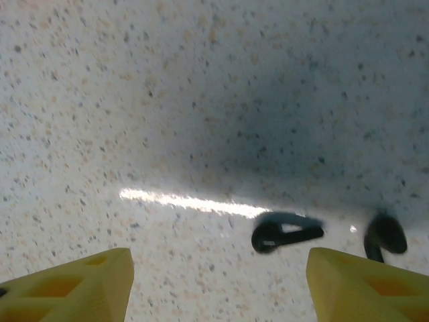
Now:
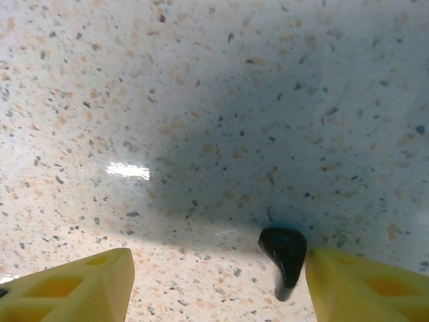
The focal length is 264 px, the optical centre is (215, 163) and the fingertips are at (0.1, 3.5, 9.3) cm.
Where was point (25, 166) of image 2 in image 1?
[59, 193]
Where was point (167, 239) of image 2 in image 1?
[160, 244]
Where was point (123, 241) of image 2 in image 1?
[128, 246]
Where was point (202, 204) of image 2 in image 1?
[183, 216]
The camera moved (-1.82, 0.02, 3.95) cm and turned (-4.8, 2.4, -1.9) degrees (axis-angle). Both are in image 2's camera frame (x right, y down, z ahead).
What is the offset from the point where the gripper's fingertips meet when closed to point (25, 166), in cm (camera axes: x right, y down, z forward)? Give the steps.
Match in image 1: (59, 193)
Lens distortion: small
With the camera's turn undone = (59, 193) rotated by (4.8, -2.4, 1.9) degrees = (44, 166)
Disparity in x = 44 - 25 = 19 px
Pixels from centre = 44 - 215 = -171 px
Depth = (focal length * move right - pixels from centre * move ahead) / disparity = (264 * (-1.82) - (-171) * 3.95) / 19 = (-480.48 - (-675.45)) / 19 = 194.97 / 19 = 10.3 cm
Right of the camera = (x - centre x) * depth / focal length = (25 - 215) * 10.3 / 264 = -7.4 cm
Down from the camera = (y - centre y) * depth / focal length = (166 - 163) * 10.3 / 264 = 0.1 cm
Offset = (right, down, depth) - fingertips = (-7.4, 0.1, 10.3) - (0.1, 3.5, 9.3) = (-7.5, -3.4, 1.0) cm
Would the fingertips close on that exact spot? no
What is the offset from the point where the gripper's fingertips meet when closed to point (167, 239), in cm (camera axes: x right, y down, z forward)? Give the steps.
Match in image 1: (160, 244)
Lens distortion: small
With the camera's turn undone = (160, 244) rotated by (4.8, -2.4, 1.9) degrees = (147, 219)
Disparity in x = 147 - 167 = -20 px
Pixels from centre = 147 - 215 = -68 px
Depth = (focal length * move right - pixels from centre * move ahead) / disparity = (264 * (-1.82) - (-68) * 3.95) / (-20) = (-480.48 - (-268.6)) / (-20) = -211.88 / (-20) = 10.6 cm
Right of the camera = (x - centre x) * depth / focal length = (167 - 215) * 10.6 / 264 = -1.9 cm
Down from the camera = (y - centre y) * depth / focal length = (239 - 163) * 10.6 / 264 = 3.1 cm
Offset = (right, down, depth) - fingertips = (-1.9, 3.1, 10.6) - (0.1, 3.5, 9.3) = (-2.0, -0.4, 1.3) cm
Would the fingertips close on that exact spot? maybe
